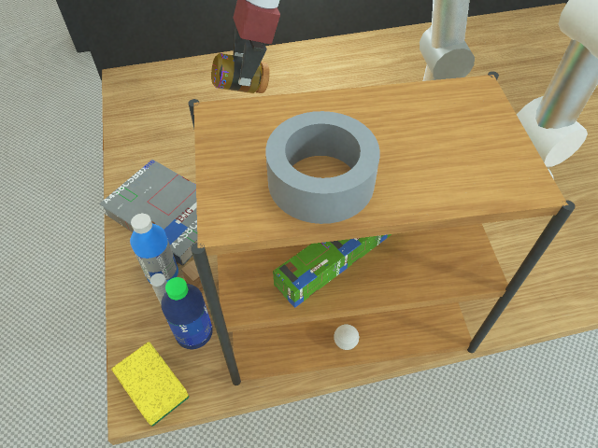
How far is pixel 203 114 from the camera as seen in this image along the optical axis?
0.620m

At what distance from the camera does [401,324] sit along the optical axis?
0.852 metres

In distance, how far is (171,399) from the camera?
76.2cm

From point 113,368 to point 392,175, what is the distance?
52.7 centimetres

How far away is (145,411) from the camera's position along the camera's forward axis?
0.752 m

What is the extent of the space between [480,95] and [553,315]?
44.7cm

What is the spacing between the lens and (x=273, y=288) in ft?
2.248

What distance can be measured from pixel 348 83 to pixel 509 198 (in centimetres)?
77.4

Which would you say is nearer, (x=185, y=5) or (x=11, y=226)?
(x=185, y=5)

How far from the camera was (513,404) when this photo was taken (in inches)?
59.64

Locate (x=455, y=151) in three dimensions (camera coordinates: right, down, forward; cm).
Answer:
(17.7, -8.2, 58.2)

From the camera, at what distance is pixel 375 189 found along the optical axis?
549mm

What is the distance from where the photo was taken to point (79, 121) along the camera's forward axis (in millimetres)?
2238

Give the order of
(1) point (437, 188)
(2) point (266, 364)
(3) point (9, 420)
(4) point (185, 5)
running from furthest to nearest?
1. (3) point (9, 420)
2. (4) point (185, 5)
3. (2) point (266, 364)
4. (1) point (437, 188)

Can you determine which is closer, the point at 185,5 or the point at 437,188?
the point at 437,188

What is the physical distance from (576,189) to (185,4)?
94.9 centimetres

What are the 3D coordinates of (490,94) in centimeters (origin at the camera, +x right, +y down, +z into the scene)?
(23.8, -16.1, 64.0)
